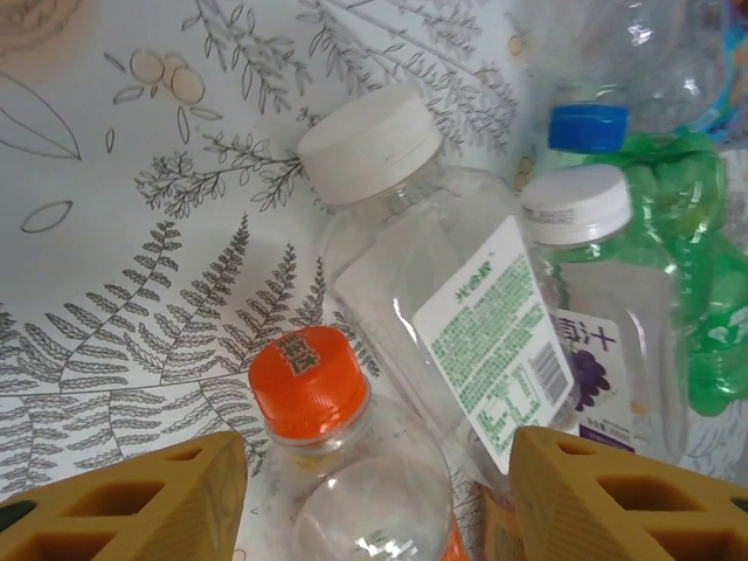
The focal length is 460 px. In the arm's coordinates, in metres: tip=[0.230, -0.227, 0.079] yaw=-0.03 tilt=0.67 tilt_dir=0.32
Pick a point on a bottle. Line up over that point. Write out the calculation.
Bottle: pixel (609, 271)
Going straight down, the gripper lands at: (308, 397)
Gap right in the image ~ 0.136 m
Gap up in the image ~ 0.014 m
Image right, in the arm's axes = (cos(yaw), sin(yaw)) = (cos(-0.03), sin(-0.03)) = (1.000, -0.030)
Image up, in the arm's axes = (-sin(yaw), cos(yaw)) = (0.030, 1.000)
Move = gap right * image right + gap up * image up = 0.136 * (1.000, -0.030) + 0.014 * (0.030, 1.000) = (0.136, 0.010) m
Target = tip + move = (0.230, -0.227) + (0.136, 0.010) = (0.366, -0.217) m
Distance to move = sqrt(0.136**2 + 0.010**2) = 0.136 m
Lined up already (within 0.02 m)? 0.136 >= 0.02, so no
